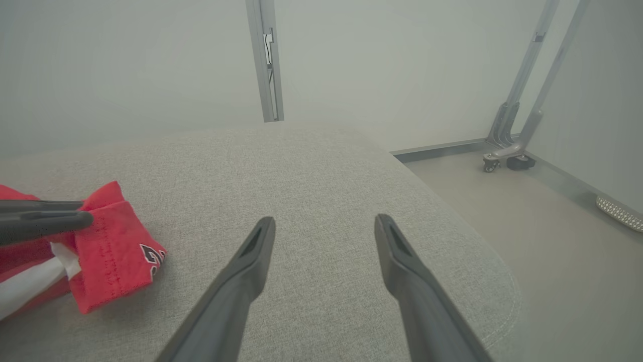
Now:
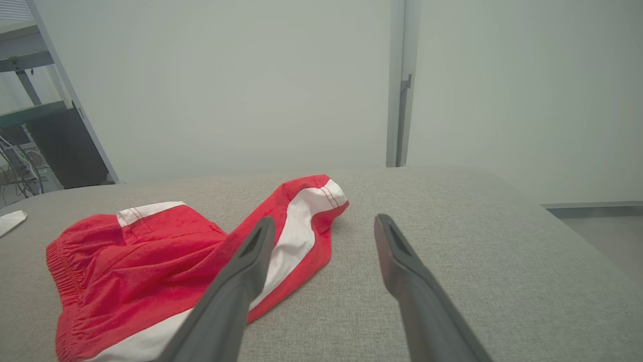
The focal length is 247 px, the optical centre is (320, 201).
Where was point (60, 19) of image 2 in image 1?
out of view
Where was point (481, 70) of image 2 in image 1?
[336, 24]
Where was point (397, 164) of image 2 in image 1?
[274, 120]
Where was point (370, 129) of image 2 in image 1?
[240, 85]
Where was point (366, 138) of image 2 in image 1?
[237, 93]
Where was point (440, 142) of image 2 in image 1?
[311, 95]
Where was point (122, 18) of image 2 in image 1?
out of view
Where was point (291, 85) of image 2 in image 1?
[135, 33]
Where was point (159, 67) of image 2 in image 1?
out of view
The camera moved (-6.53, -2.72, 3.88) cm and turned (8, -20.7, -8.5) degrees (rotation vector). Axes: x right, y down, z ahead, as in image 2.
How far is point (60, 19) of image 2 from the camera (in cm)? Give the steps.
Match in image 1: out of view, so can't triangulate
Depth by eye ≈ 64.5 cm
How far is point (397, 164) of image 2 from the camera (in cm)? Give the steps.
Match in image 1: (274, 120)
Lens distortion: small
With the camera's turn undone = (274, 120) rotated by (-8, 20.7, 8.5) degrees = (374, 157)
Parallax in x = 374 − 397 = -23 px
Pixels from centre = 374 − 320 = 54 px
Depth = (focal length × move right − pixels from centre × move ahead) / parallax = (247 × (-6.53) − 54 × 3.88) / (-23) = (-1612.91 − 209.52) / (-23) = -1822.43 / (-23) = 79.2 cm
